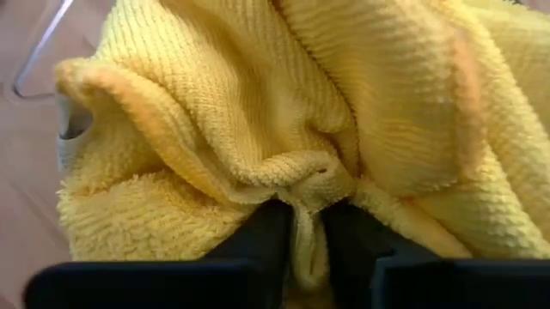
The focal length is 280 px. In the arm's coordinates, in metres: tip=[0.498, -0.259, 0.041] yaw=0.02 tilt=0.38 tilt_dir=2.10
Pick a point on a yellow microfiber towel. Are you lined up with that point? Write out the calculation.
Yellow microfiber towel: at (284, 112)
Where the gripper would land: (306, 203)
Gap right in the picture ~ -0.004 m
Gap up in the picture ~ 0.033 m
Picture right, in the arm's axes = (cos(yaw), sin(yaw)) = (cos(0.02), sin(0.02)) = (1.000, 0.020)
Picture up, in the arm's axes = (-sin(yaw), cos(yaw)) = (-0.020, 1.000)
Move = gap right * picture right + gap up * picture up = -0.004 * (1.000, 0.020) + 0.033 * (-0.020, 1.000) = (-0.005, 0.033) m
Target = tip + move = (0.498, -0.259) + (-0.005, 0.033) = (0.493, -0.226) m
Distance to move = sqrt((-0.005)**2 + 0.033**2) = 0.033 m
Lined up (within 0.02 m)? 0.033 >= 0.02, so no
